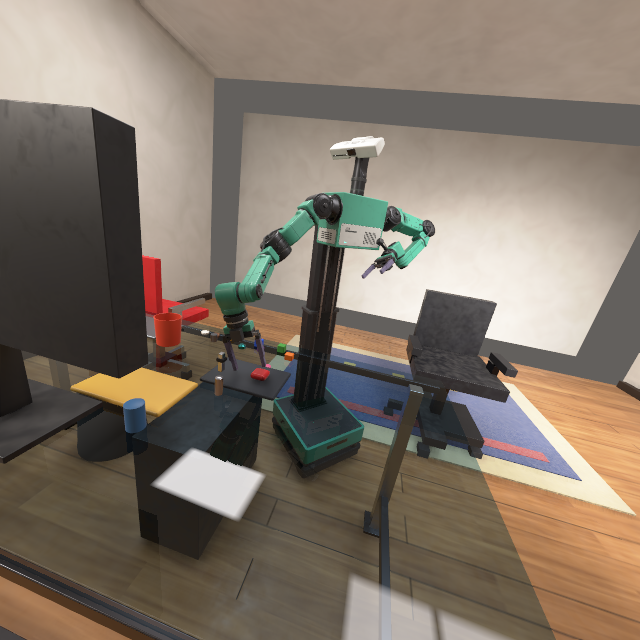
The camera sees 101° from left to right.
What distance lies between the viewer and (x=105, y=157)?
34.4cm

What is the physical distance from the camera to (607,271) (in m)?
3.936

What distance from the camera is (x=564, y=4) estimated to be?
5.849 ft

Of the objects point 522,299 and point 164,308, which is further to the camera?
point 522,299

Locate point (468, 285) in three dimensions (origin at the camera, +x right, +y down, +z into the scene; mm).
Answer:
(2493, -579, 4403)

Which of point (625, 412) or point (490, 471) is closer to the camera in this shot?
point (490, 471)

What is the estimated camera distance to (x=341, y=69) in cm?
285.3

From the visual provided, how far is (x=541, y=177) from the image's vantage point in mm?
3803

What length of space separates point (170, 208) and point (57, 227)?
11.129 ft

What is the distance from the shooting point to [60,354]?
1.474 ft

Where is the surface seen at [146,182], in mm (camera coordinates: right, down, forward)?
(-1860, -1474, 2812)

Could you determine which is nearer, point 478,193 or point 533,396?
point 533,396

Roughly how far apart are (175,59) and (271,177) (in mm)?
1943

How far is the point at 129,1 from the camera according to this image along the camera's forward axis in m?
2.292

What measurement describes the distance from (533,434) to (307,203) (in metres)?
2.455

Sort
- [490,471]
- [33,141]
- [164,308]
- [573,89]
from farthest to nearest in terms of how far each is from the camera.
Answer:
[573,89] → [164,308] → [490,471] → [33,141]

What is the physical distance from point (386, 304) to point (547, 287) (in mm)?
2488

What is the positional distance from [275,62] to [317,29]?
2.573ft

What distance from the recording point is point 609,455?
2016mm

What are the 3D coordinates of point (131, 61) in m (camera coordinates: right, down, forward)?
(-1.733, -2.377, 2.411)

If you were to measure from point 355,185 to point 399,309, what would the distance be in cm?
390.8

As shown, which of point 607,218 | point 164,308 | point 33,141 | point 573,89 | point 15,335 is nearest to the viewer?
point 33,141

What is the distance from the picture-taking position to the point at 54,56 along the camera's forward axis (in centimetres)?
189.8
